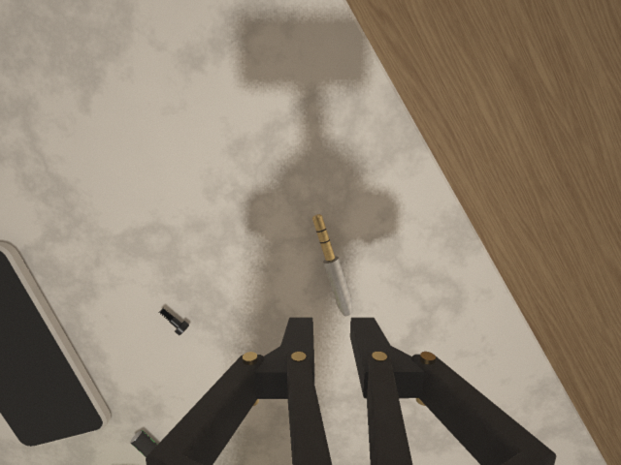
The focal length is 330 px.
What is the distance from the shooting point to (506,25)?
0.841 meters

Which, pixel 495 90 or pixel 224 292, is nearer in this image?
pixel 224 292

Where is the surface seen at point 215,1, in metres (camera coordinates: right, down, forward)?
(-0.050, -0.123, 0.177)

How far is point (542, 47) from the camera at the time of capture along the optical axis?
2.800 ft

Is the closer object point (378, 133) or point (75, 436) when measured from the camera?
point (378, 133)

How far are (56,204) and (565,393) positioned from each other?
1.207ft

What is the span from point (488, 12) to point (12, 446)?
1145 mm

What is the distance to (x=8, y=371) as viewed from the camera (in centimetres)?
23.2

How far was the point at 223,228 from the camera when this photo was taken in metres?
0.210

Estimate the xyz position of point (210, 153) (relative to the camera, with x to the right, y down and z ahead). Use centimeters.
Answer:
(-6.0, -4.7, 19.8)

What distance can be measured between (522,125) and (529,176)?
145mm

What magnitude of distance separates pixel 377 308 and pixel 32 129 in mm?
239

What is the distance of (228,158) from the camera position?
0.651 ft

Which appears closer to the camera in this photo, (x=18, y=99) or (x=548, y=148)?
(x=18, y=99)

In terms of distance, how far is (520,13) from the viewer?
83.4cm

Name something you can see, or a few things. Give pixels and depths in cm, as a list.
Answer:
- plug [333,268]: 20.5 cm
- bolt [175,322]: 22.1 cm
- battery [143,443]: 24.7 cm
- phone [40,365]: 23.1 cm

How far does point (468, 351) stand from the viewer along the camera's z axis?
0.757 ft

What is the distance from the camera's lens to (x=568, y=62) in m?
0.861
